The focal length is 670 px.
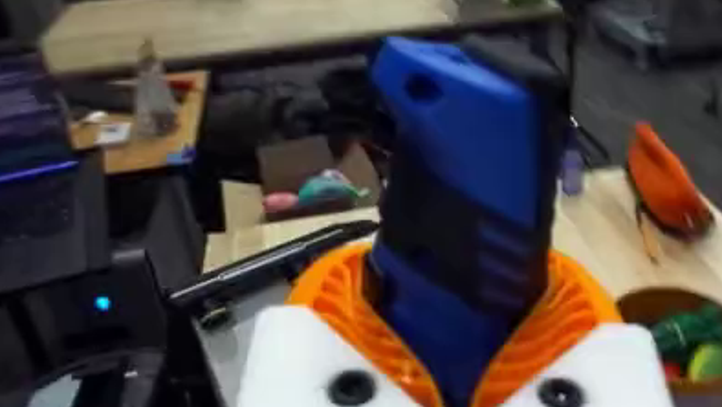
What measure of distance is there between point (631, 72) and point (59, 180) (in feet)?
10.524

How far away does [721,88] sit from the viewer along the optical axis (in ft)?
10.855

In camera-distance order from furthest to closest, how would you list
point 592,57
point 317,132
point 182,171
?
point 592,57 → point 317,132 → point 182,171

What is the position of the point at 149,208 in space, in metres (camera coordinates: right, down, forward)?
(-0.502, 0.010, 1.680)

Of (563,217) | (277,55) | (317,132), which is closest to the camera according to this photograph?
(563,217)

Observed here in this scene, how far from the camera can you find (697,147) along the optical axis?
2811mm

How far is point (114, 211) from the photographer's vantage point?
1577 millimetres

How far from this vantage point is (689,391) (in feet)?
1.945

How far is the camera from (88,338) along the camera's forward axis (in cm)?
156.5

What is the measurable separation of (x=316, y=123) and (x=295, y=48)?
24.70 inches

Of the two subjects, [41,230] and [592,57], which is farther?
[592,57]

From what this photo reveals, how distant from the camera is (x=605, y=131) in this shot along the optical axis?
3.021 meters

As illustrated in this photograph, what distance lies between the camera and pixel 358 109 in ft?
8.964

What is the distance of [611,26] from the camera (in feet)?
12.799

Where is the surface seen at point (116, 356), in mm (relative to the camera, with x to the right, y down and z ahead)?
(-184, 117, 538)

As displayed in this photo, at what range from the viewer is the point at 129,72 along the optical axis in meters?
2.102

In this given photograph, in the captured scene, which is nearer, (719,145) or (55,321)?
(55,321)

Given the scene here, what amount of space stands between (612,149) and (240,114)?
159.4 cm

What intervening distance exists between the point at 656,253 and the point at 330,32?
1.529 metres

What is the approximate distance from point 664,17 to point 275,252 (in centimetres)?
385.6

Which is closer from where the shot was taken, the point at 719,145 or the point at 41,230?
the point at 41,230

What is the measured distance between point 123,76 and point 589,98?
7.392 feet

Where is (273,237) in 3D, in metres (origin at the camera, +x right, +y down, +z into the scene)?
(-0.127, 0.050, 1.020)
